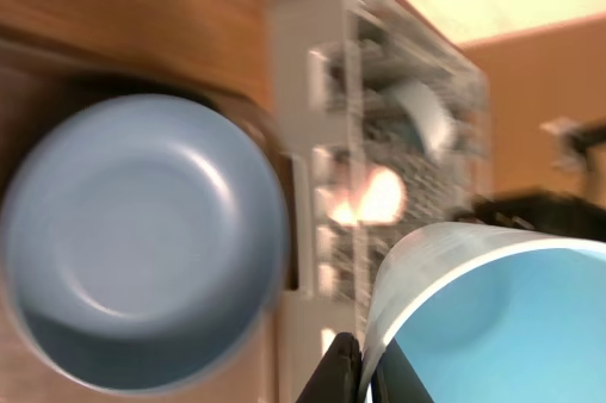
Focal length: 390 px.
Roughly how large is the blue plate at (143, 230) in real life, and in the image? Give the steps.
Physical span: about 19.7 cm
Opposite edges: (51, 365), (228, 121)
Span in the image = sqrt((228 - 51)^2 + (365 - 121)^2) = 301 px
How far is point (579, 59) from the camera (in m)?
0.800
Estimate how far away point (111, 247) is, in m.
0.276
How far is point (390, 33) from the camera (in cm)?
48.8
